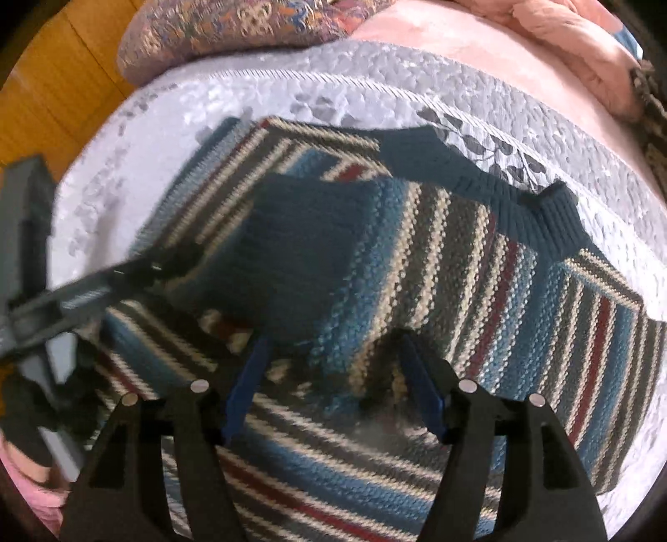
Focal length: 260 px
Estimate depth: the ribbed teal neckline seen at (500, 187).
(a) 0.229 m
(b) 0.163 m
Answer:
(b)
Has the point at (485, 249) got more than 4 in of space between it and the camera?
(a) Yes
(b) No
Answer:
(a)
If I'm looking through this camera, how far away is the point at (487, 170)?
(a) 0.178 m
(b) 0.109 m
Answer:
(a)
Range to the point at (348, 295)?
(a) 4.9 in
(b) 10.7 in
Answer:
(a)
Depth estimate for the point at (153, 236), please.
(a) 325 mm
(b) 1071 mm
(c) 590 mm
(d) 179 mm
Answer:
(d)
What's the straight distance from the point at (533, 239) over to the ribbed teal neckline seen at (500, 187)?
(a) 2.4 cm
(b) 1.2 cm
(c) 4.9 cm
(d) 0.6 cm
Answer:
(c)
